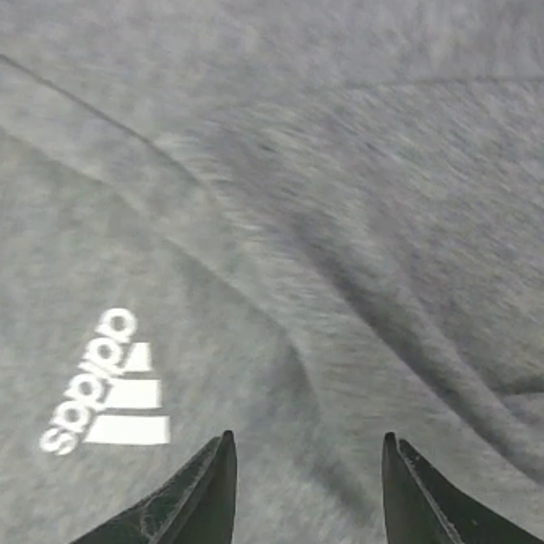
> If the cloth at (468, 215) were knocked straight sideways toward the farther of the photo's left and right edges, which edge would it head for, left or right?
left
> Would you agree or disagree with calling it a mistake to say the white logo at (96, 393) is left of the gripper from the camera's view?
disagree
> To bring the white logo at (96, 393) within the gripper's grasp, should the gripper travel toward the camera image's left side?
yes
